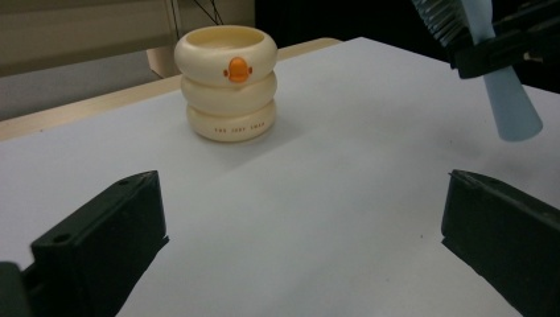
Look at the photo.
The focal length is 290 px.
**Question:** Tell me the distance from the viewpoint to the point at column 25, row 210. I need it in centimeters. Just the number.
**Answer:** 23.4

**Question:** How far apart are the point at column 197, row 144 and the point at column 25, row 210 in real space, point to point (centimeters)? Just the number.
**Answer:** 15.4

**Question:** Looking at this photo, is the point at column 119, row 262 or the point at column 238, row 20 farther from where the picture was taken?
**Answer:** point at column 238, row 20

